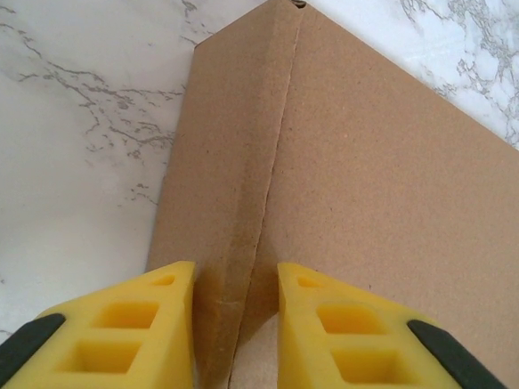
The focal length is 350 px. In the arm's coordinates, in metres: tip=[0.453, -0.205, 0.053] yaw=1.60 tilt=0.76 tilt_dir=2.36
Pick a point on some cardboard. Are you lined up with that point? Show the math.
Cardboard: at (318, 159)
Spot straight below the gripper: (236, 282)
Offset right in the image: about 0.032 m
Offset up in the image: about 0.034 m
Image right, in the arm's axes = (cos(yaw), sin(yaw)) = (cos(1.60), sin(1.60)) = (-0.029, 1.000)
Image up, in the arm's axes = (-sin(yaw), cos(yaw)) = (-1.000, -0.029)
Move = offset right * image right + offset up * image up = 0.032 * (-0.029, 1.000) + 0.034 * (-1.000, -0.029) = (-0.035, 0.031) m
Goal = tip + move = (0.453, -0.205) + (-0.035, 0.031) = (0.418, -0.174) m
Length of the move = sqrt((-0.035)^2 + 0.031^2) = 0.047 m
Lined up (within 0.02 m)? 0.047 >= 0.02, so no
